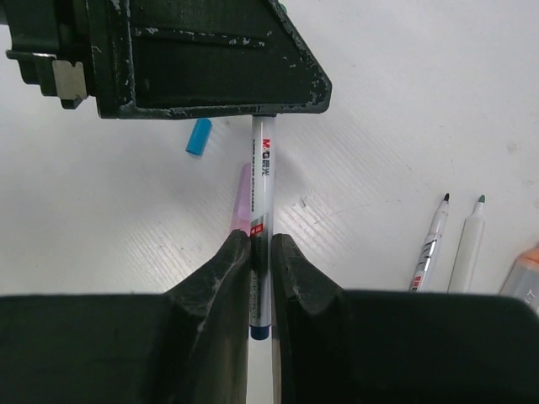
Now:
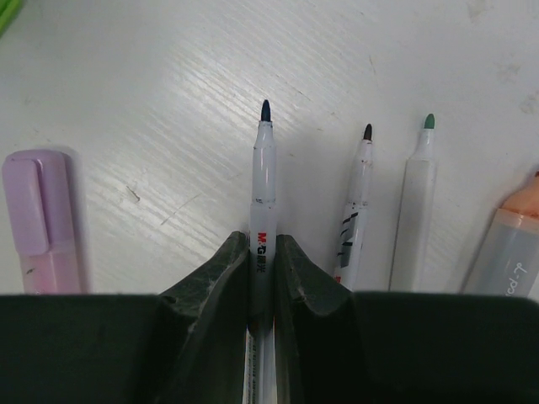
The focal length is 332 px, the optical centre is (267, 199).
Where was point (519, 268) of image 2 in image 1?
[530, 293]
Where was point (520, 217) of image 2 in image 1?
[533, 263]
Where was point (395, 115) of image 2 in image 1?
[461, 192]
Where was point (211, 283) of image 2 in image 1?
on the gripper
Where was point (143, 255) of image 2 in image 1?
[299, 239]
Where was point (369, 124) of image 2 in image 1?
[447, 193]
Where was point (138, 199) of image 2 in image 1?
[305, 205]
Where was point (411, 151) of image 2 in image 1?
[469, 213]
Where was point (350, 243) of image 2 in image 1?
[429, 257]
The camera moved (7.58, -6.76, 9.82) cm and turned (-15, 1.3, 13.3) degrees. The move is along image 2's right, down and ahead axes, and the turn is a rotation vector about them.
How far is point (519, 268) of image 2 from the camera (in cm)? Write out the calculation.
Match in image 1: (530, 293)
Lens distortion: small
Corrected for the turn = (530, 293) rotated by (15, -1.3, -13.3) degrees = (518, 144)
Shift in y = 144 - 268 = -124 px
Pixels from centre = 144 - 199 = -55 px
Depth = (focal length * move down - pixels from centre * move ahead) / shift = (332 * (-6.76) - (-55) * 9.82) / (-124) = (-2244.32 - (-540.1)) / (-124) = -1704.22 / (-124) = 13.7 cm
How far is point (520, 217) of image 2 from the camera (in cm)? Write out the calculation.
Match in image 1: (533, 263)
Lens distortion: small
Corrected for the turn = (533, 263) rotated by (15, -1.3, -13.3) degrees = (520, 114)
Shift in y = 114 - 217 = -103 px
Pixels from centre = 114 - 199 = -85 px
Depth = (focal length * move down - pixels from centre * move ahead) / shift = (332 * (-6.76) - (-85) * 9.82) / (-103) = (-2244.32 - (-834.7)) / (-103) = -1409.62 / (-103) = 13.7 cm
